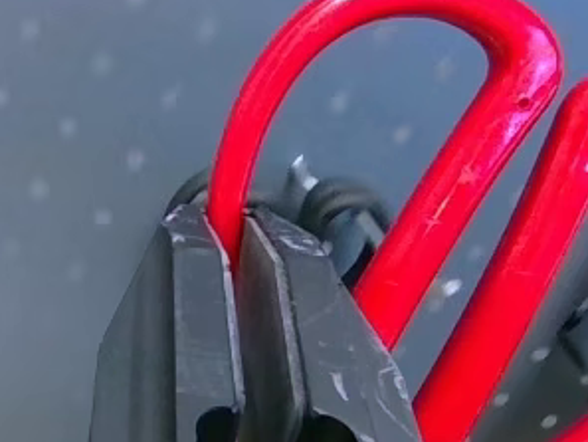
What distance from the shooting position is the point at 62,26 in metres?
0.230

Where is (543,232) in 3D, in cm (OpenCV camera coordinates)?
(3.5, 0.2, 11.8)

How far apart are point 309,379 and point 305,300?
0.014 metres

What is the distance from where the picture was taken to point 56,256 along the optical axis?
0.265m

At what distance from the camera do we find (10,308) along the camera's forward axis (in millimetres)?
272

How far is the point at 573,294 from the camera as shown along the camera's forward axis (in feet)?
0.970

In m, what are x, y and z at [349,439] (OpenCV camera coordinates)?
(0.005, 0.021, 0.076)

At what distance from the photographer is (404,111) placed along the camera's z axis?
0.256 meters

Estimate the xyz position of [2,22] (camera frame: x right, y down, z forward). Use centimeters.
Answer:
(-8.9, -6.1, 22.6)

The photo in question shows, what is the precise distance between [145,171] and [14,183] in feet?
0.145

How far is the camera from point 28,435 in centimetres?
29.9

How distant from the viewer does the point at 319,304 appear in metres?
0.092

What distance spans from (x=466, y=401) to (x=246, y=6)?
15.1 centimetres

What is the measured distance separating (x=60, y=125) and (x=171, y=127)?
36mm

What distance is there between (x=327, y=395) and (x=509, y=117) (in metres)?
0.055

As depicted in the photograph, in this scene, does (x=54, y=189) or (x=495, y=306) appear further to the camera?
(x=54, y=189)

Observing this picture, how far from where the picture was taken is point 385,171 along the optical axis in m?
0.264

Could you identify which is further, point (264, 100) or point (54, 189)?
point (54, 189)

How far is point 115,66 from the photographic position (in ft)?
0.778

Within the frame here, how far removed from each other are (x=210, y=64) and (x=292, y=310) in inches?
6.44

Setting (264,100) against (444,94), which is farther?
(444,94)
